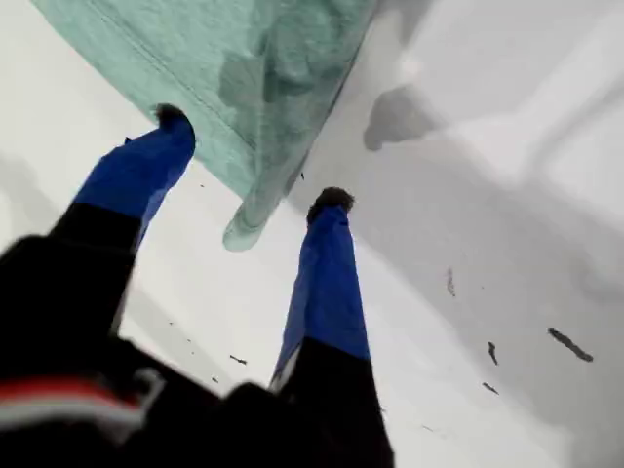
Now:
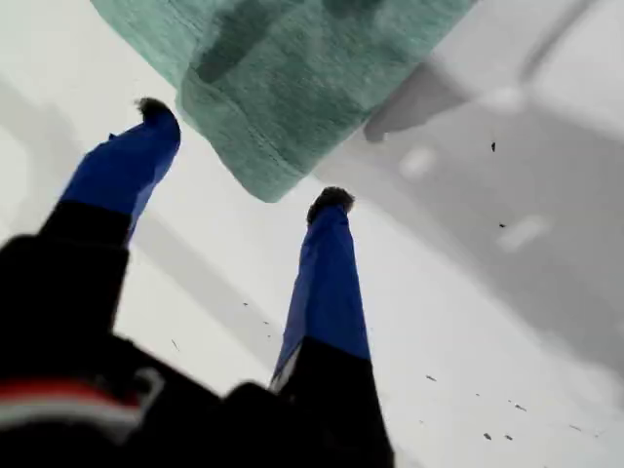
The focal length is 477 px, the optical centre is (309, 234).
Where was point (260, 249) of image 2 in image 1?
[182, 274]
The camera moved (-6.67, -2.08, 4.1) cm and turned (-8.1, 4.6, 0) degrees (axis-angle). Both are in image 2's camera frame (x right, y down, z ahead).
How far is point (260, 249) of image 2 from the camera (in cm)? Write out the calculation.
In image 1: (182, 274)
Lens distortion: small
With the camera's turn undone = (182, 274) rotated by (8.1, -4.6, 0) degrees = (140, 207)
Shift in x = 140 - 260 = -120 px
Pixels from centre = 140 - 309 = -169 px
Depth = (focal length * move right - pixels from centre * move ahead) / shift = (477 * (-6.67) - (-169) * 4.1) / (-120) = (-3181.59 - (-692.9)) / (-120) = -2488.69 / (-120) = 20.7 cm
